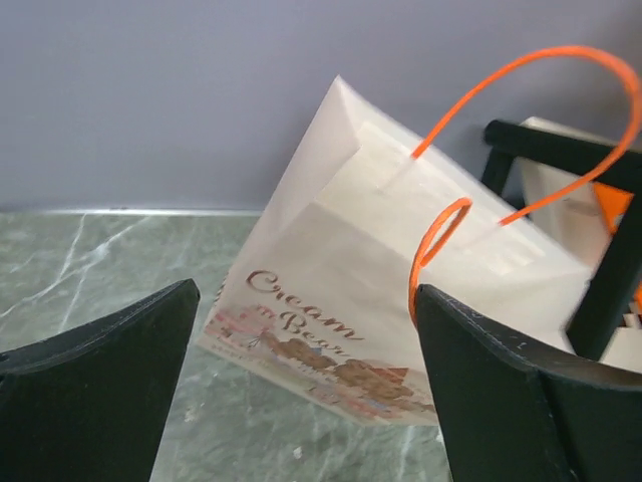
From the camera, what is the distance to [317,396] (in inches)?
15.43

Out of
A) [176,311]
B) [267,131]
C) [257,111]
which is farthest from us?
[267,131]

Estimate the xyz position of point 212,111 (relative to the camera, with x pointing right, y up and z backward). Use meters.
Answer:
(-0.090, 0.109, -0.326)

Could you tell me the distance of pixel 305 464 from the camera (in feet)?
1.323

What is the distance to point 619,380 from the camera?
0.200ft

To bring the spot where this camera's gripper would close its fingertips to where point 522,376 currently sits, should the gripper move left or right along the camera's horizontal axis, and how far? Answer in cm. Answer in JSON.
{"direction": "right", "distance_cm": 4.2}

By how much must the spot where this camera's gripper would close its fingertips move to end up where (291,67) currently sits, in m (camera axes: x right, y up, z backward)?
(-0.015, 0.149, -0.144)

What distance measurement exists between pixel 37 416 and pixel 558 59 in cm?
39.8

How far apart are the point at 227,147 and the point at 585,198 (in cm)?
33.4

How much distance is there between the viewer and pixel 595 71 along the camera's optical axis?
33.9cm

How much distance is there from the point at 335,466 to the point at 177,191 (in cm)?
34.2

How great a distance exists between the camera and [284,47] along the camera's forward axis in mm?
274

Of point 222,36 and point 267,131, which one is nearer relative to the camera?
point 222,36

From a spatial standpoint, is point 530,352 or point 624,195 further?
point 624,195

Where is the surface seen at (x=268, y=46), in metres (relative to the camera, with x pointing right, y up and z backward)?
(-0.036, 0.137, -0.272)

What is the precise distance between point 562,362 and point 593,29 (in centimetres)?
32.9

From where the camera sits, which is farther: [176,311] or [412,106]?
[412,106]

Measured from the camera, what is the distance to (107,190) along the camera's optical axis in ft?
1.342

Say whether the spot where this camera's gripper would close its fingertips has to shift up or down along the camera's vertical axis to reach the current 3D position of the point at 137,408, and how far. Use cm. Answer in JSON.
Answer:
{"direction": "down", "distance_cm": 2.6}

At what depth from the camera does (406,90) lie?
1.106 ft

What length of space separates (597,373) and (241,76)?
11.48 inches

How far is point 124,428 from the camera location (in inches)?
3.77

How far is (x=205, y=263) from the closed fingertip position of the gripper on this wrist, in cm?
32.3

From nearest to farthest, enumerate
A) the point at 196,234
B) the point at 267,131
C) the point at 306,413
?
the point at 267,131 → the point at 306,413 → the point at 196,234

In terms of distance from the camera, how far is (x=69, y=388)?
75 mm

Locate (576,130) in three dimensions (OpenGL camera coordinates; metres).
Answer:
(0.260, 0.115, -0.394)

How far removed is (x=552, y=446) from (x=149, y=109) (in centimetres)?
33.3
